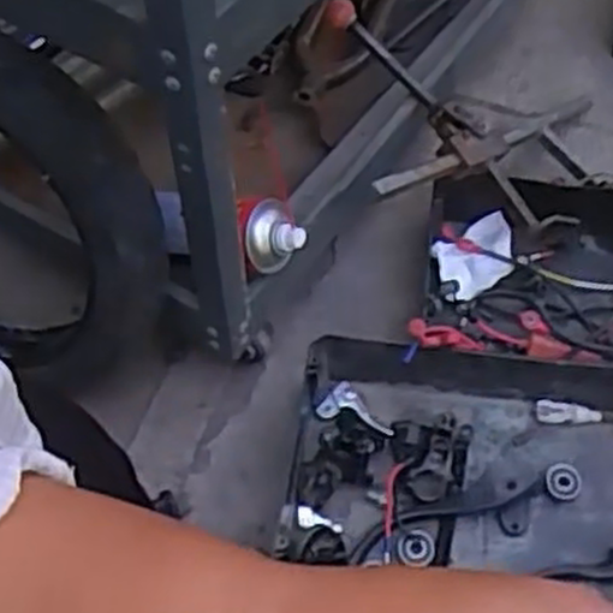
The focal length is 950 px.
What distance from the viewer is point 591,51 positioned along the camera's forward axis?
120.3 cm

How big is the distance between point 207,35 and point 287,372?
41.2 cm

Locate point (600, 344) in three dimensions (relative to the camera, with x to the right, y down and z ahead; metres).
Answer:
(0.282, 0.036, 0.901)

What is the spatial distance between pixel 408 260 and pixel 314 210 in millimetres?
134

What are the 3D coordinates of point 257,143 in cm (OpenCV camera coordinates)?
(-5.3, -17.7, 102.1)

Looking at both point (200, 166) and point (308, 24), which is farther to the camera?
point (308, 24)

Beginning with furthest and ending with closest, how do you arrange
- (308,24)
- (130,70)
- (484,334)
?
1. (308,24)
2. (484,334)
3. (130,70)

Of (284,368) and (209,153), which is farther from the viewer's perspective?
(284,368)

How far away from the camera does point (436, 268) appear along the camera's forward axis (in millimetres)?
961

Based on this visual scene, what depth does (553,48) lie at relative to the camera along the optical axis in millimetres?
1204

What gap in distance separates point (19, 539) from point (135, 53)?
39.6 centimetres

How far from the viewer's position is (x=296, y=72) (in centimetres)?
104.9

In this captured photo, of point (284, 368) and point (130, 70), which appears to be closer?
point (130, 70)

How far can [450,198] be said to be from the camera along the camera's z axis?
99.8cm

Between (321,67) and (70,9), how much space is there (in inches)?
19.54

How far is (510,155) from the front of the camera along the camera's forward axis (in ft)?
3.290

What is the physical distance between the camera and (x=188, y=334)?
0.925 meters

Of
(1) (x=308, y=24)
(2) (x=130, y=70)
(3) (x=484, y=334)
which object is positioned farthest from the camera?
(1) (x=308, y=24)

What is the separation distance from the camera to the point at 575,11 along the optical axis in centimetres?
124.5

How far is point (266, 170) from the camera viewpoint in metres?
1.012

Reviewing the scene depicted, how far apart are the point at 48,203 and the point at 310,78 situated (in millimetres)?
322

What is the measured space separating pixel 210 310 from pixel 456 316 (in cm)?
23.6

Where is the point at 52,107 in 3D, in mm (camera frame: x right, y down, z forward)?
(-185, -146, 695)
